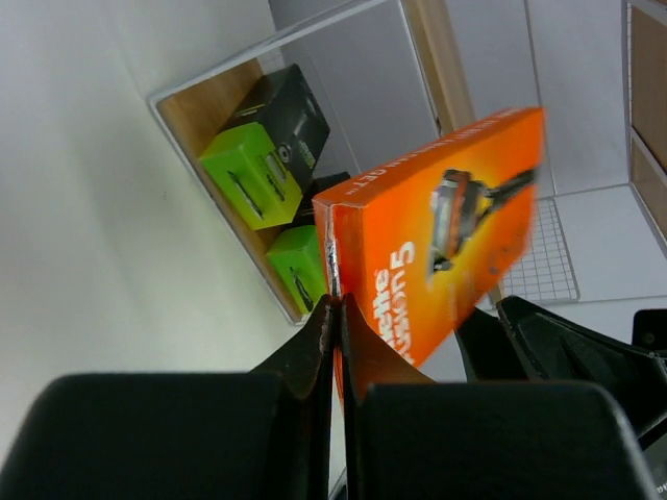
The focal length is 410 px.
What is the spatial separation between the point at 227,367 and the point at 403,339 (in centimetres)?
27.8

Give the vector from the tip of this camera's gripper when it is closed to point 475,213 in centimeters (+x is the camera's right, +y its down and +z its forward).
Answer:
(7.0, -3.8, 5.7)

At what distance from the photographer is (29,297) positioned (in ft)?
0.862

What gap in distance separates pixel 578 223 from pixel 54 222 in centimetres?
51.3

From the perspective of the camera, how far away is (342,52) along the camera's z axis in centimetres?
58.9

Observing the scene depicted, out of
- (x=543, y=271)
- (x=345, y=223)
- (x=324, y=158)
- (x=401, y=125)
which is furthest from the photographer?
(x=324, y=158)

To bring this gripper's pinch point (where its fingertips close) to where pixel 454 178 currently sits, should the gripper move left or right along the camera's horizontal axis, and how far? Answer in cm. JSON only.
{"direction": "right", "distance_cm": 5.4}

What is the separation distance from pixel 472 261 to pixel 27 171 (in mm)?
292

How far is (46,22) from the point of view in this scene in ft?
0.980

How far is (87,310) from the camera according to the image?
0.965 ft

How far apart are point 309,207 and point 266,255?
90mm

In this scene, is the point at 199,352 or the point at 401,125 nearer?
the point at 199,352

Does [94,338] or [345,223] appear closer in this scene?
[345,223]

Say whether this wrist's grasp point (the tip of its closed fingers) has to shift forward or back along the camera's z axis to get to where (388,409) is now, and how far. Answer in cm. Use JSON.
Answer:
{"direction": "back", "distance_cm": 11.7}

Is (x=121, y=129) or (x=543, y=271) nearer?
(x=121, y=129)

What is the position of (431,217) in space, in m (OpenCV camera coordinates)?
(0.040, -0.015, 0.178)

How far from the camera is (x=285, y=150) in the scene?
0.436 meters

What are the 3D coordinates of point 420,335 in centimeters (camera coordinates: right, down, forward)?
(3.8, 4.0, 19.3)

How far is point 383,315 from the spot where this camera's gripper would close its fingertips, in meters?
0.027

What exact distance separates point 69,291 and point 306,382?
280mm

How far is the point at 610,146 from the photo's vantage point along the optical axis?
1.532 feet

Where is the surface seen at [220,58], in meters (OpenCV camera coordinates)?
(-0.137, -0.223, 0.470)

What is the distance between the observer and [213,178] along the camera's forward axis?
40.7 centimetres

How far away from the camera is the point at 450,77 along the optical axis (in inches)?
12.73

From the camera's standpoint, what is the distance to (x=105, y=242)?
12.36 inches

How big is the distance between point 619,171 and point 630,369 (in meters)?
0.363

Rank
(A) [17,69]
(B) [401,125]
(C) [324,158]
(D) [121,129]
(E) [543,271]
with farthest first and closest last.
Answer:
(C) [324,158], (B) [401,125], (E) [543,271], (D) [121,129], (A) [17,69]
